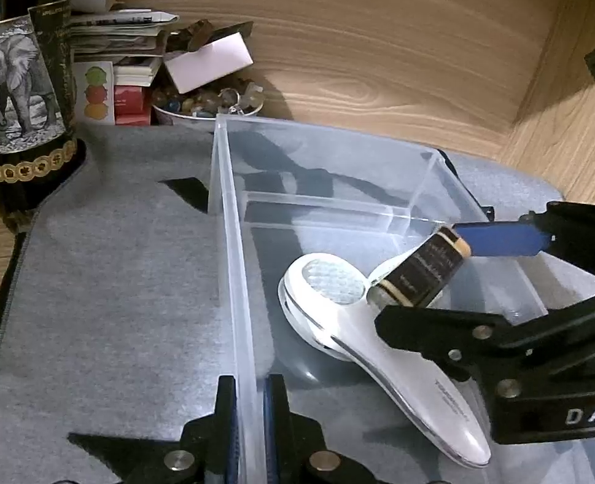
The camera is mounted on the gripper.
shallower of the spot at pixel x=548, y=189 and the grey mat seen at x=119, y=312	the grey mat seen at x=119, y=312
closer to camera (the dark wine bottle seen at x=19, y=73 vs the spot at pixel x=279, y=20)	the dark wine bottle seen at x=19, y=73
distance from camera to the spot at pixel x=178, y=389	17cm
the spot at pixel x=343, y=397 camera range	18cm
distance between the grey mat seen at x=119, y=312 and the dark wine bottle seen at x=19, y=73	15cm
